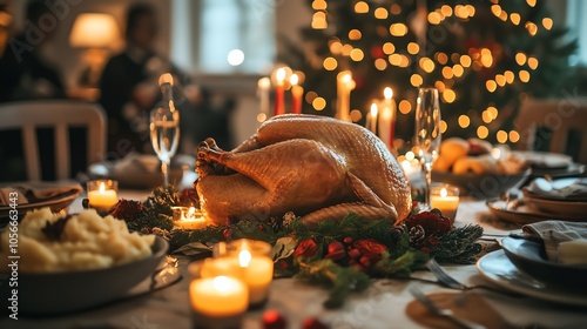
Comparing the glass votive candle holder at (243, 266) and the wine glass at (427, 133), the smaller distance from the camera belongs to the glass votive candle holder.
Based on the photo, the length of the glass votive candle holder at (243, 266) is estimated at 0.3 feet.
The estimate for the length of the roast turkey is 1.1 feet.
